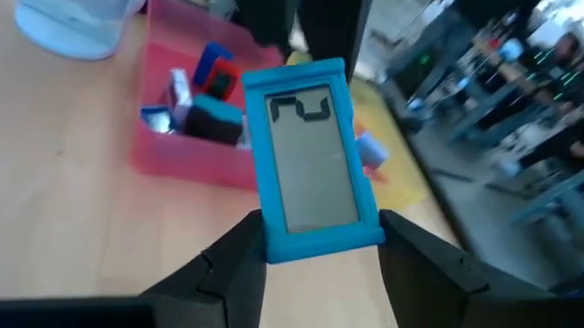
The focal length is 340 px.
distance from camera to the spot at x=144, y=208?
31.2 centimeters
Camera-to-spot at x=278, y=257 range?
9.6 centimeters
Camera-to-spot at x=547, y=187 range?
351.1 centimeters
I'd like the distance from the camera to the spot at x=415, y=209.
56.4 centimeters
